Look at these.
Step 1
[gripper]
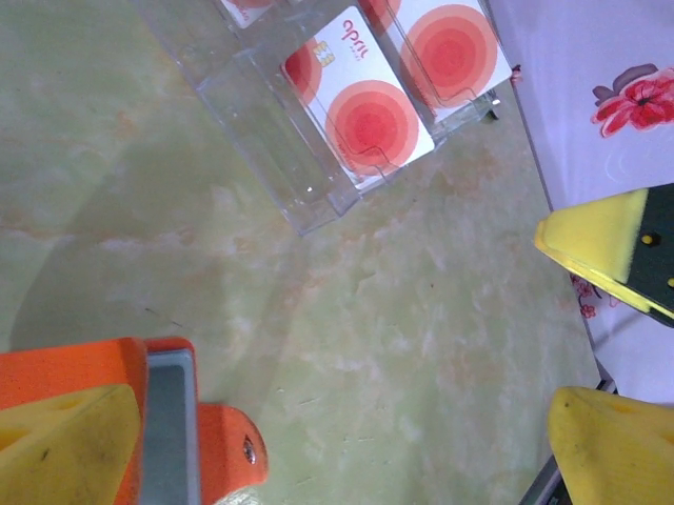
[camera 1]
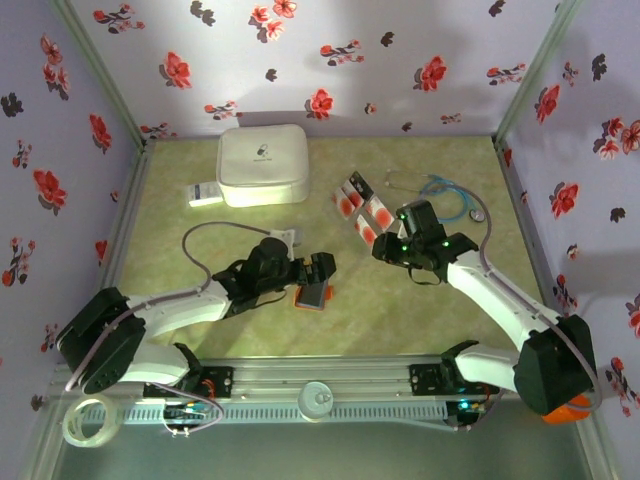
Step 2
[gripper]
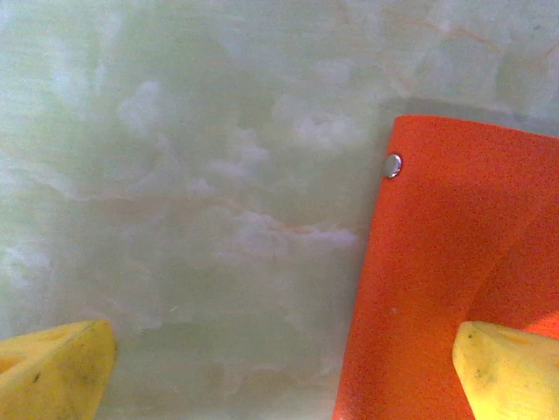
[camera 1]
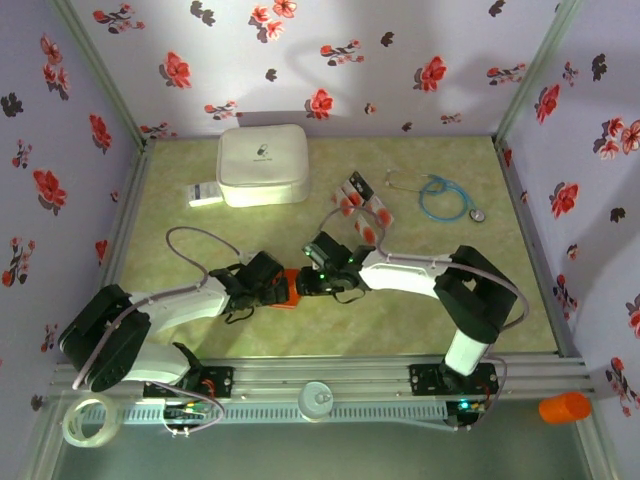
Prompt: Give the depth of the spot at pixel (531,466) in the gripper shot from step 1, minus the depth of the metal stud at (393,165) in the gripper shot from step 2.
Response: 286 mm.

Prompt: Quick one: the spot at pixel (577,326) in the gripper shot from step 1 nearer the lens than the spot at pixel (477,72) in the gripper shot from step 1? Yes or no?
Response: No.

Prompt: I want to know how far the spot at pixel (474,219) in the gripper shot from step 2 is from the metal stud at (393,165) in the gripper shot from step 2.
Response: 25 mm.

